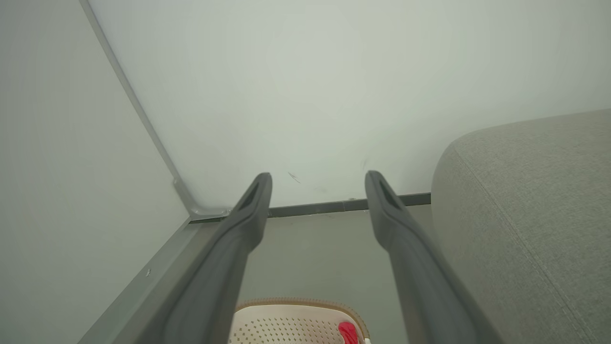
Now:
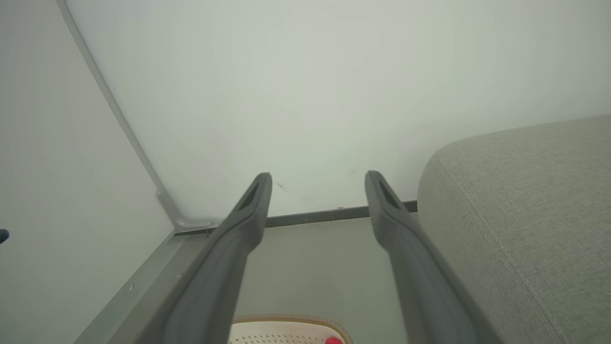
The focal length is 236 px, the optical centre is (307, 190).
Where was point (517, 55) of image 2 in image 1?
[538, 44]
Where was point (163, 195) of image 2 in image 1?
[179, 184]
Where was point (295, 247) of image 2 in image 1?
[307, 236]
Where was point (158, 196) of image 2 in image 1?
[174, 184]
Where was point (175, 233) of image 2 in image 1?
[190, 220]
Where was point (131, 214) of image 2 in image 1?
[148, 202]
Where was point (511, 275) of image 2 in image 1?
[528, 262]
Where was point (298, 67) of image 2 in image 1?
[313, 56]
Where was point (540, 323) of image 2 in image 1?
[557, 307]
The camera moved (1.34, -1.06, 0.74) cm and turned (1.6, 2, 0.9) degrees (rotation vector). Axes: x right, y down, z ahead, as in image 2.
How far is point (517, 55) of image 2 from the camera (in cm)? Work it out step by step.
Match in image 1: (538, 44)
Lens distortion: too large to triangulate
Estimated depth ≈ 56.8 cm
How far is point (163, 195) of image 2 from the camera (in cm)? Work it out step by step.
Match in image 1: (179, 184)
Lens distortion: small
Without the rotation = (179, 184) rotated by (-1.6, -2, -0.9) degrees = (168, 193)
Disparity in x = 168 - 163 = 5 px, too small to triangulate
Estimated depth ≈ 96.4 cm
